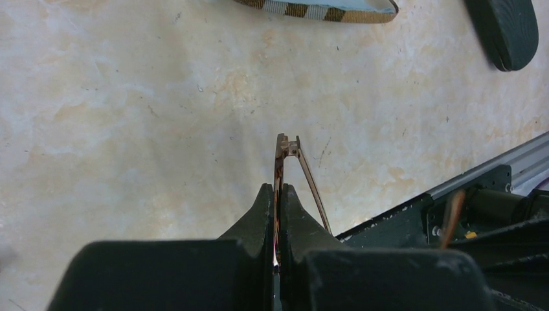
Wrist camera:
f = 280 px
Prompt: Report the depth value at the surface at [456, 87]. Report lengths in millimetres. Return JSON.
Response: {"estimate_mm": 358}

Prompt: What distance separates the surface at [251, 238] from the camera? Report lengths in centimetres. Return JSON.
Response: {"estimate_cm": 7.9}

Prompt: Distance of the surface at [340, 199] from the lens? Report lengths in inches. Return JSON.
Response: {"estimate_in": 11.8}

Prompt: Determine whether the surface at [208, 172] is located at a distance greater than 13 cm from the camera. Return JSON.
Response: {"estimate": true}

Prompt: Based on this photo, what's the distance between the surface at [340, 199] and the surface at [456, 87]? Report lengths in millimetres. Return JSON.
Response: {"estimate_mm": 220}

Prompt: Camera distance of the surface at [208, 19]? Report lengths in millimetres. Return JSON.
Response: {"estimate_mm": 211}

